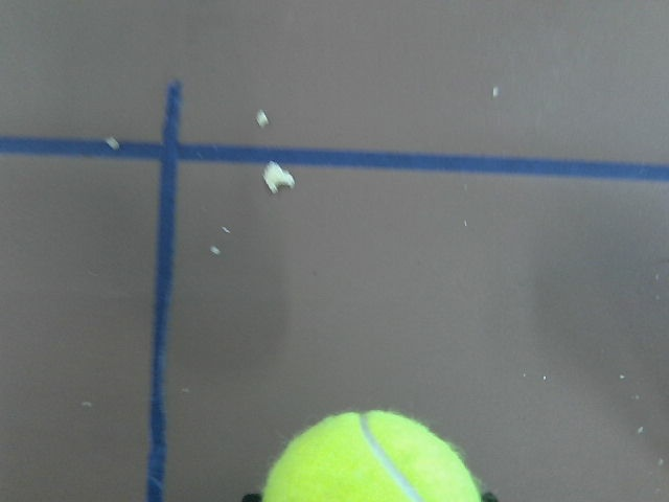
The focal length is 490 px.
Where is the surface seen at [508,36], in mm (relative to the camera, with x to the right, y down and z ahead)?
(103, -129, 288)

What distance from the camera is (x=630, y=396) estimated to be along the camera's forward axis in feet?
0.916

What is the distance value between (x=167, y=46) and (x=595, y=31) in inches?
10.00

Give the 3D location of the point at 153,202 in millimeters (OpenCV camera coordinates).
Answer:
(-104, -29, 278)

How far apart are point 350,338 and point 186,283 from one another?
0.098 metres

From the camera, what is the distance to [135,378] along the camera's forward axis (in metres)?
0.272

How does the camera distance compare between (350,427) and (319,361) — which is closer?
(350,427)

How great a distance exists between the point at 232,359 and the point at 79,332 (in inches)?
3.43

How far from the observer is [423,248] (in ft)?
0.921

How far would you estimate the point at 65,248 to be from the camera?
0.276m

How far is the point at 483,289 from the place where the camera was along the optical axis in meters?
0.280

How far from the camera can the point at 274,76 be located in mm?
284

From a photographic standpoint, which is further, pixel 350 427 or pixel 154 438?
pixel 154 438

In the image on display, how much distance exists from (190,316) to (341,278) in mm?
88

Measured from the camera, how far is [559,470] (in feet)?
0.905

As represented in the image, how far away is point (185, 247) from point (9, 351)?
11.4 cm

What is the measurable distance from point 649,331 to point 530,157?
0.123 m

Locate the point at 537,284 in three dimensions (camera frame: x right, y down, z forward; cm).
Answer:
(11.8, 1.9, 28.1)

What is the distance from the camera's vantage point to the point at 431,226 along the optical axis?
282mm

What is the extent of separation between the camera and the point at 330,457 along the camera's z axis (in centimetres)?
15.1

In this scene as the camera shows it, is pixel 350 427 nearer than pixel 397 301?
Yes
